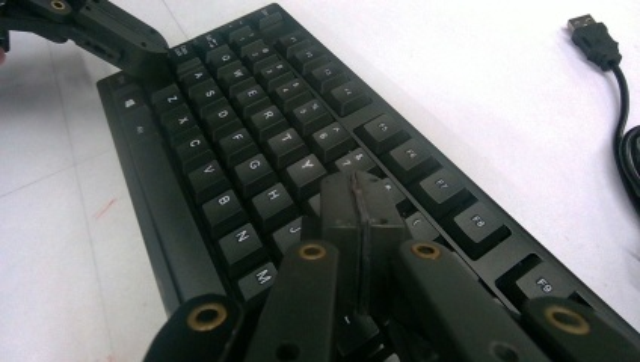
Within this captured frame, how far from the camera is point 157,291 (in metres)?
0.139

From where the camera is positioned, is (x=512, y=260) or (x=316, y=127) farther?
(x=316, y=127)

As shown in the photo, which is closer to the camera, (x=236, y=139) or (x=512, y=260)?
(x=512, y=260)

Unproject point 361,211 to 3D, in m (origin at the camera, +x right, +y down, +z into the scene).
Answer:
(0.010, 0.008, 0.081)

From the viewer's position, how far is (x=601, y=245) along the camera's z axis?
13.6 centimetres

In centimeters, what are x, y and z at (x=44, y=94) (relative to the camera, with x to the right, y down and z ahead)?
(-18.2, -5.7, 21.6)

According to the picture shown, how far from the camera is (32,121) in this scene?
203mm

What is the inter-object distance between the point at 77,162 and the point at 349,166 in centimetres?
15.4

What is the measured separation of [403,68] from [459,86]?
35 millimetres

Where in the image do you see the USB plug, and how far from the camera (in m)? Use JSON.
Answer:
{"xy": [596, 35], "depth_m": 0.195}

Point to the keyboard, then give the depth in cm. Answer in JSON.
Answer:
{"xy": [249, 151], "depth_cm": 15.2}

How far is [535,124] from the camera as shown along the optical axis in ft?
0.566

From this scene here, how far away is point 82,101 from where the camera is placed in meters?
0.209

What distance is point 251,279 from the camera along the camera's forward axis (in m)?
0.118

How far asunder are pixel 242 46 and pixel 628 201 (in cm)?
21.1

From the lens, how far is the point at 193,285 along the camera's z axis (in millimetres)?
121

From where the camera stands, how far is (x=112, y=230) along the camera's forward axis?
0.157 meters

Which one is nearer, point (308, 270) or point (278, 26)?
point (308, 270)

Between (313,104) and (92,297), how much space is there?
0.131 metres
